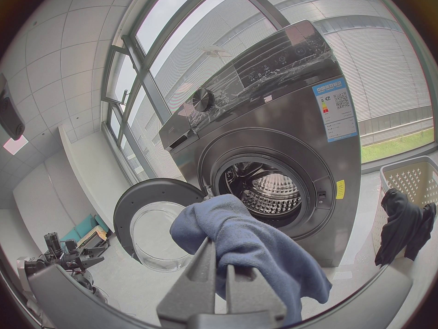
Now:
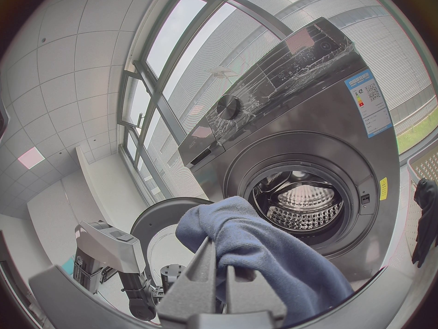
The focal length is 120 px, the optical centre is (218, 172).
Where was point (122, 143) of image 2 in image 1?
[106, 120]
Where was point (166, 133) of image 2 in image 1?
[150, 111]
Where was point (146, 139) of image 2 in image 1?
[130, 117]
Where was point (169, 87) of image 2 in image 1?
[156, 64]
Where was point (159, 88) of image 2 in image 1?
[147, 64]
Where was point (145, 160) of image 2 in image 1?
[129, 139]
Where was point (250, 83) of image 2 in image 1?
[224, 80]
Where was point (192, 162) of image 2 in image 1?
[171, 146]
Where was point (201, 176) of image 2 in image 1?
[179, 159]
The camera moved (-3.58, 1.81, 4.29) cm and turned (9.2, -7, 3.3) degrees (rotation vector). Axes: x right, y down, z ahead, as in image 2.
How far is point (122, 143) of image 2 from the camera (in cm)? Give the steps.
Match in image 1: (106, 120)
Lens distortion: too large to triangulate
Estimated depth ≈ 326.5 cm
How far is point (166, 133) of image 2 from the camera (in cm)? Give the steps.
Match in image 1: (150, 111)
Lens distortion: too large to triangulate
Estimated depth ≈ 177.9 cm
